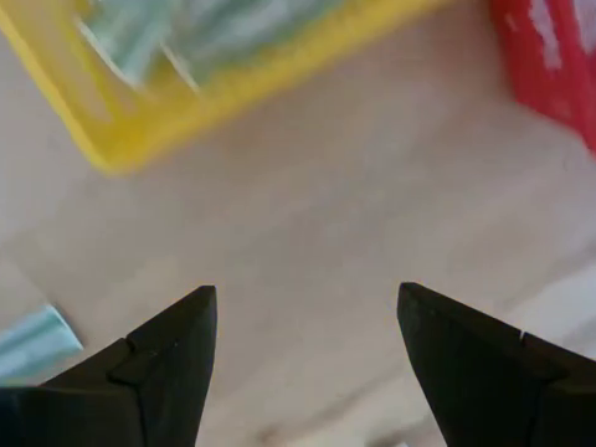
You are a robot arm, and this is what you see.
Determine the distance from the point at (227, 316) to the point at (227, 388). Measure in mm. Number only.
50
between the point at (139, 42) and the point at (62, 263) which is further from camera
point at (62, 263)
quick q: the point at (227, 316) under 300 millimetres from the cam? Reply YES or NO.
YES
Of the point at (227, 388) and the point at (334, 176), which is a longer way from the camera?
point at (227, 388)
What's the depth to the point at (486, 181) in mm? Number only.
214
